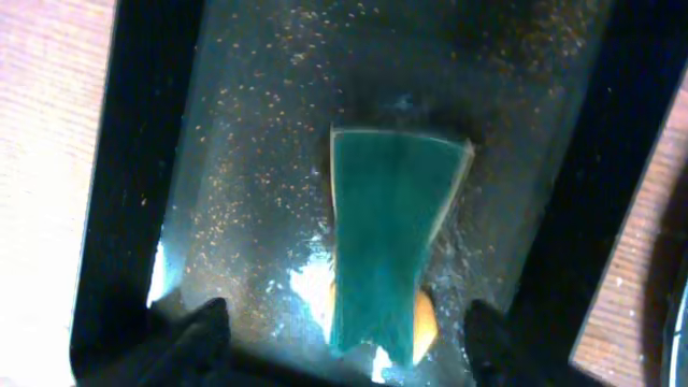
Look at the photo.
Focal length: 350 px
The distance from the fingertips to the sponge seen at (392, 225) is 4.5 centimeters.
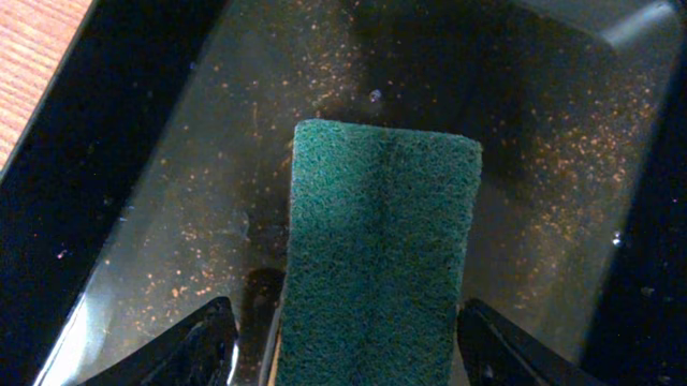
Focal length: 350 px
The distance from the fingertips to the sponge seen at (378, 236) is 2.4 centimeters.
